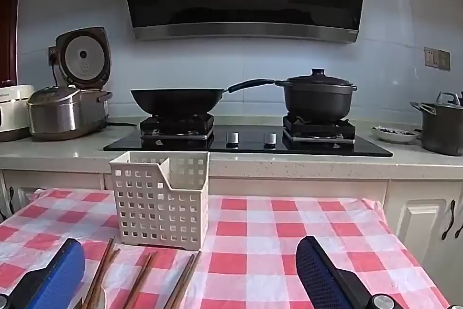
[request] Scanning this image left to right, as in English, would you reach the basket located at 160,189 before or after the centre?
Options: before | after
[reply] before
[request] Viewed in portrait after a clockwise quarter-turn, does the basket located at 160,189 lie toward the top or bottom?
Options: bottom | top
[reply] top
